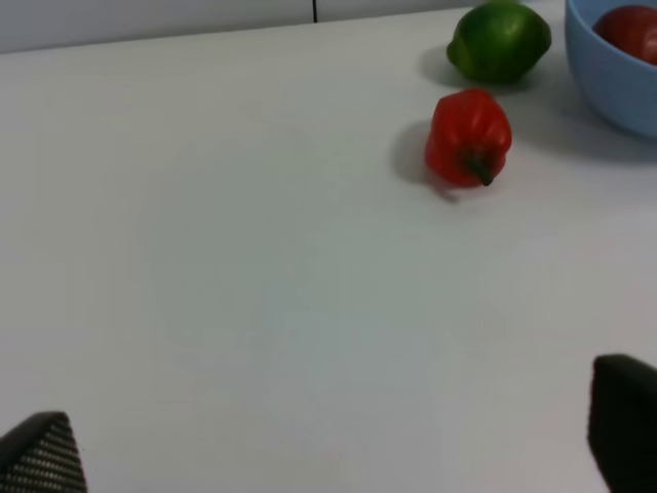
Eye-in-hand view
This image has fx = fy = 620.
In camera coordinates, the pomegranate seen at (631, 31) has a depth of 42.7 centimeters.
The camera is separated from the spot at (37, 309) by 37.0 centimeters.
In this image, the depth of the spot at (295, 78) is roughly 51.9 centimeters.
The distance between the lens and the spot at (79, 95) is 51.7 centimeters.
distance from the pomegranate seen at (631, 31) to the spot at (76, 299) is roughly 40.0 centimeters
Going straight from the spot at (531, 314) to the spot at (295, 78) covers 28.1 centimeters.
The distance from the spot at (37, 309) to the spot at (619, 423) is 34.4 centimeters.
